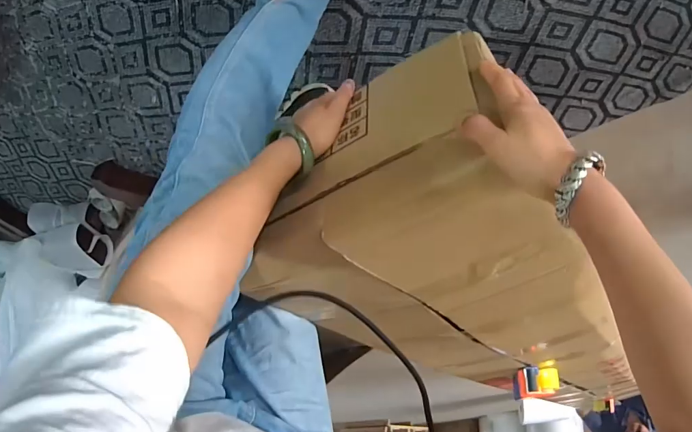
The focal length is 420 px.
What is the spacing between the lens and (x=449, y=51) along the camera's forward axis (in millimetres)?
402

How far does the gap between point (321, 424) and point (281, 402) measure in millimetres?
67

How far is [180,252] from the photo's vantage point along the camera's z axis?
30.6cm

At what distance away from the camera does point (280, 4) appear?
22.02 inches

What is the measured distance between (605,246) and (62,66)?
42.54 inches

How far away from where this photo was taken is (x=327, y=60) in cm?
82.0

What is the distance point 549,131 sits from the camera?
0.280 metres

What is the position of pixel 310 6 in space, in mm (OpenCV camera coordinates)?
(-64, -324, 596)

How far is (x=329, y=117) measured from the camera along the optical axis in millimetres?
457

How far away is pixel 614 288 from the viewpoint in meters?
0.236

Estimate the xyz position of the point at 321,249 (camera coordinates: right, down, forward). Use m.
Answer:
(-0.025, 0.034, 0.431)

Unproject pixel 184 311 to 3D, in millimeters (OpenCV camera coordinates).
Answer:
(-123, 69, 294)

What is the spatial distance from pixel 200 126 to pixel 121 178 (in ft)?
2.604

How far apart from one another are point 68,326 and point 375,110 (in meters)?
0.354

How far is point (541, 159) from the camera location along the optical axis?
27.2 centimetres

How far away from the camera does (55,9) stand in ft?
2.164

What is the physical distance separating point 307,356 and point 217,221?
1.038ft
